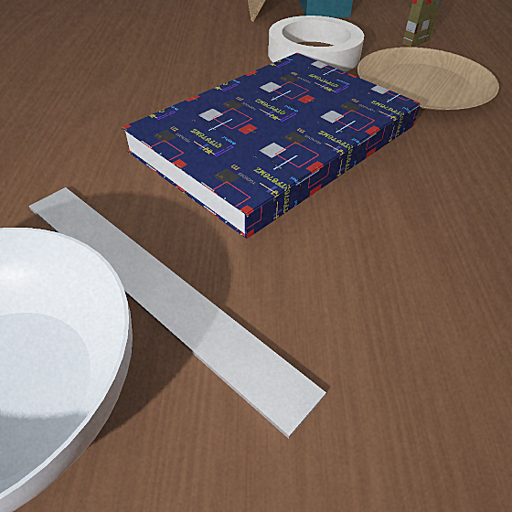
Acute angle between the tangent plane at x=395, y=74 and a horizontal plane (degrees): 0
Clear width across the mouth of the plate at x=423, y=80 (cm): 13.5
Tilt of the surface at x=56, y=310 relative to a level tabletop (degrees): 32
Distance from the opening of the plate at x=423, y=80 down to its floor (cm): 0.9
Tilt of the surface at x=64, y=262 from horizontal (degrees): 67
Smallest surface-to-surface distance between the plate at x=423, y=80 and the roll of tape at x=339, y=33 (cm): 0.8
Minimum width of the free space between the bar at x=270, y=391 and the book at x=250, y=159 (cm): 5.5
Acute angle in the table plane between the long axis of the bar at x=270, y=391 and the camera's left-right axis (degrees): 42
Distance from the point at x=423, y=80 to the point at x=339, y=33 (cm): 11.9
